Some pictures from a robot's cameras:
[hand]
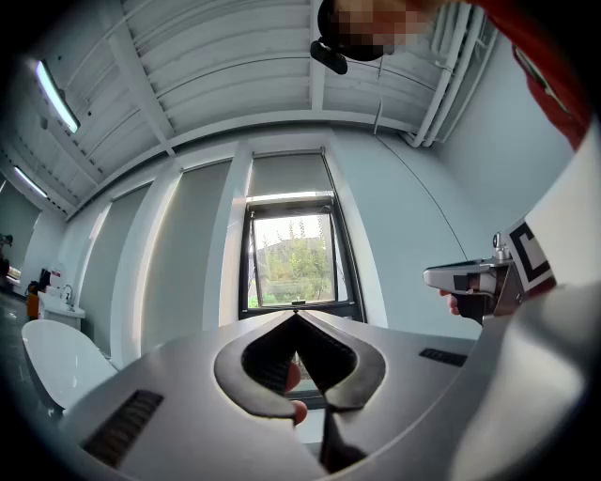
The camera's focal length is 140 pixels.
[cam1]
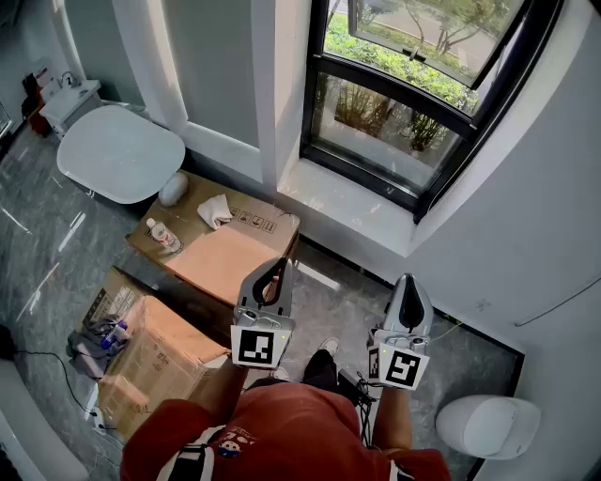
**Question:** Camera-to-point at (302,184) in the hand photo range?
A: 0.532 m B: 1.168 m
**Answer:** B: 1.168 m

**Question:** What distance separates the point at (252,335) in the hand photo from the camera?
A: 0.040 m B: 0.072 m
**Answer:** B: 0.072 m

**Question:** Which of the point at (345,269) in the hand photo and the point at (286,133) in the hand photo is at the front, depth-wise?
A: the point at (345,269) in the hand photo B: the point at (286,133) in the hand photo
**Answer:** A: the point at (345,269) in the hand photo

